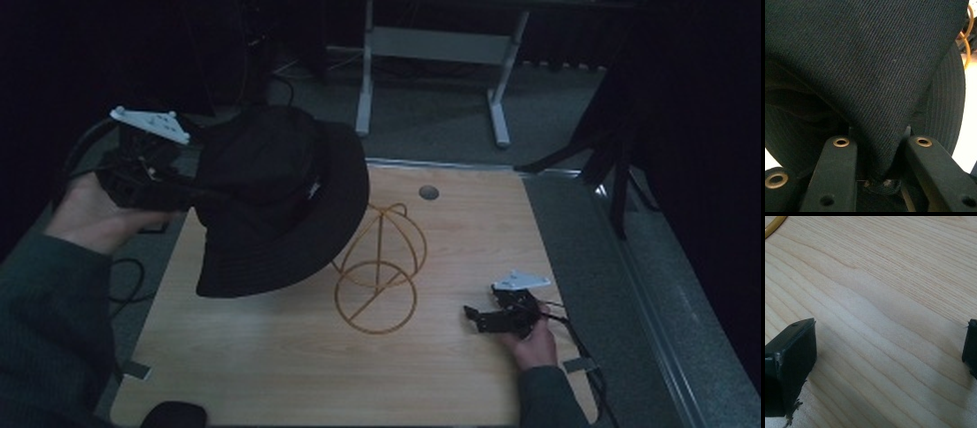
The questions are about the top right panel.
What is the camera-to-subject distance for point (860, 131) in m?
0.076

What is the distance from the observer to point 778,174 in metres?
0.060

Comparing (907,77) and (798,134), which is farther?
(798,134)

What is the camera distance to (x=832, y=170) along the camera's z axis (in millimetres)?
60

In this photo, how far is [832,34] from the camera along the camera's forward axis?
0.071m

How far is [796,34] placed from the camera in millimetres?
69

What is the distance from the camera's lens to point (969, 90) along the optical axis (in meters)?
0.504

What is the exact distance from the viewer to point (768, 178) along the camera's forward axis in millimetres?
58

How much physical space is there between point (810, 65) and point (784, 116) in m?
0.087

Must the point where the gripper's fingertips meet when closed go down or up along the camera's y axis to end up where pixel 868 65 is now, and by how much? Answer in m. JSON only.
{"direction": "up", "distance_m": 0.023}

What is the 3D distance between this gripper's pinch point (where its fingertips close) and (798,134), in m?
0.061

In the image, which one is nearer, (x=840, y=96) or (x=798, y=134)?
(x=840, y=96)

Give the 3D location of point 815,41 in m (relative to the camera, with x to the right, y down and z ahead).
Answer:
(-0.021, -0.024, 0.070)

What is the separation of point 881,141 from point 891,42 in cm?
3.8

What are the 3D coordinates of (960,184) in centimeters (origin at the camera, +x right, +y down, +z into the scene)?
(2.6, 2.3, 5.8)

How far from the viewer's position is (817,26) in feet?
0.231

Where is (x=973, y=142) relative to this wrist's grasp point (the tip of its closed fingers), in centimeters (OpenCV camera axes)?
(22.9, 7.4, 33.5)

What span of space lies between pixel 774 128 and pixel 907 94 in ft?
0.361

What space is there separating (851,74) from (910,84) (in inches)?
0.92

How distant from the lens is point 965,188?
0.056m

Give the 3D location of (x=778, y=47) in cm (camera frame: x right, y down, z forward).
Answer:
(-3.4, -2.2, 6.8)

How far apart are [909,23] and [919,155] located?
1.99 inches

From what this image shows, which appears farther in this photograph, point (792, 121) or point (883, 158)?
point (792, 121)

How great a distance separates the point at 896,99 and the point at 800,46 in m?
0.041

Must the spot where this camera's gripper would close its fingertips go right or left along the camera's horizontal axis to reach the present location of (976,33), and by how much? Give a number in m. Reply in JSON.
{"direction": "right", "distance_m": 0.247}
